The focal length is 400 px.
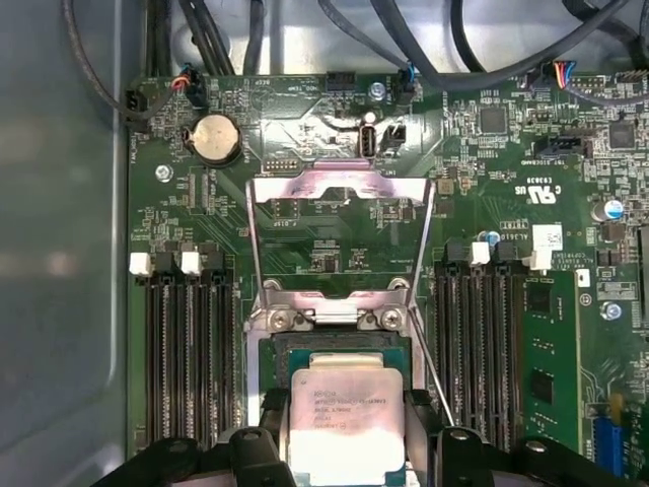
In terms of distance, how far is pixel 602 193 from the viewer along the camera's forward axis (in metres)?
0.18

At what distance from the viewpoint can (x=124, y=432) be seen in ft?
0.56

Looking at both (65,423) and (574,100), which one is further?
(574,100)

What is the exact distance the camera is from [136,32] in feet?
0.61

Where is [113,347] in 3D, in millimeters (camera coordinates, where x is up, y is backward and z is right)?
(-41, -166, -87)

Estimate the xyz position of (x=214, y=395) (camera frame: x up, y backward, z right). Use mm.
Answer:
(-63, -171, -46)

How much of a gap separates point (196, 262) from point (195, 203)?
0.106 ft

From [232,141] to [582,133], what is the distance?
15.3cm

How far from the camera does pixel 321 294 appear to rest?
0.17 m

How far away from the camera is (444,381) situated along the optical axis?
171 millimetres

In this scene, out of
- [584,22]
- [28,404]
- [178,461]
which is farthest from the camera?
[584,22]

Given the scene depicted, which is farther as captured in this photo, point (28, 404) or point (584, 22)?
point (584, 22)

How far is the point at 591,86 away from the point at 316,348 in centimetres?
16.8

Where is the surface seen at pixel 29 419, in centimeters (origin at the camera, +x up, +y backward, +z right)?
(-5.1, -11.9, -8.8)

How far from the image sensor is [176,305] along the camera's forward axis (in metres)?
0.17

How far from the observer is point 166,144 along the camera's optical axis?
0.18 m

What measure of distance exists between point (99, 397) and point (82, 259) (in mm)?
55

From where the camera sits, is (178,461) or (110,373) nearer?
(178,461)

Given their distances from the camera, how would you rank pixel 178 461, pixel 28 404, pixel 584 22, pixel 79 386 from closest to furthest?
pixel 178 461 → pixel 28 404 → pixel 79 386 → pixel 584 22

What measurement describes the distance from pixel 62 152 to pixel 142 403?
10.5cm

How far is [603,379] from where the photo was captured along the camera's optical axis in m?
0.17

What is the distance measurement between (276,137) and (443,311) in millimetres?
105

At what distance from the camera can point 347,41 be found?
194mm
